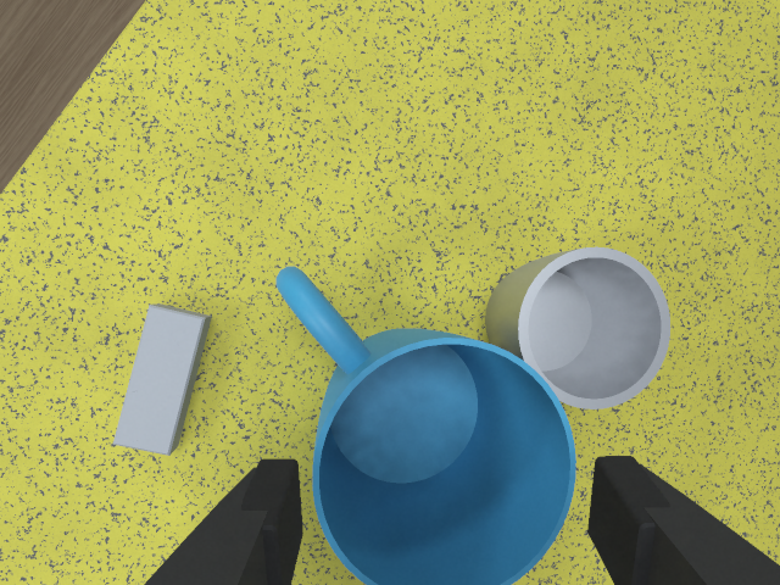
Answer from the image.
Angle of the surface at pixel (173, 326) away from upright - 90°
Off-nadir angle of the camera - 8°
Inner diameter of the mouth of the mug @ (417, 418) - 3 inches
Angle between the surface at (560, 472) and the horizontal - 90°
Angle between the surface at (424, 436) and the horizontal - 0°
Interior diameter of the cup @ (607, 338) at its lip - 2 inches
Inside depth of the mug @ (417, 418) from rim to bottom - 3 inches
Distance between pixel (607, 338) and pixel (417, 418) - 3 inches
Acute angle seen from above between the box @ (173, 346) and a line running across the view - 76°
